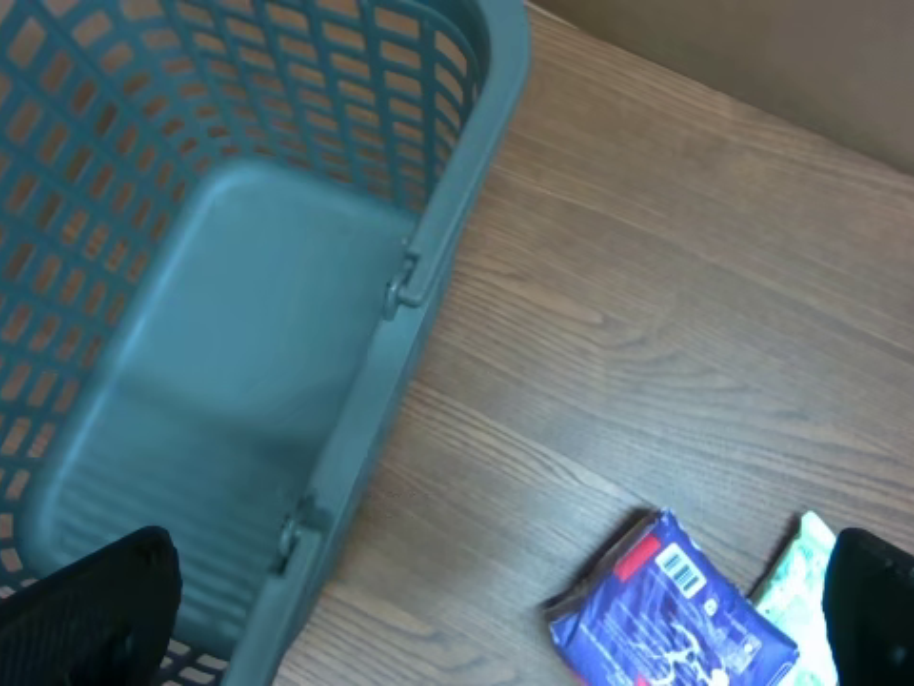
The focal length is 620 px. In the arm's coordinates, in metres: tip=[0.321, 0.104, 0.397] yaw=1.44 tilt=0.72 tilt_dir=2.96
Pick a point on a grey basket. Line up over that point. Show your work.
Grey basket: at (435, 212)
Where the gripper would land: (468, 522)
Gap right in the picture ≈ -0.017 m
Gap up in the picture ≈ 0.120 m
Picture right, in the arm's axes = (cos(yaw), sin(yaw)) = (cos(1.44), sin(1.44)) = (0.130, 0.991)
Picture up, in the arm's axes = (-sin(yaw), cos(yaw)) = (-0.991, 0.130)
Move = gap right × picture right + gap up × picture up = -0.017 × (0.130, 0.991) + 0.120 × (-0.991, 0.130) = (-0.121, -0.001) m
New position = tip + move = (0.321, 0.104) + (-0.121, -0.001) = (0.200, 0.103) m
Distance to move = √((-0.121)² + (-0.001)²) = 0.121 m
Lined up before moving (within 0.02 m)? 0.121 ≥ 0.02, so no
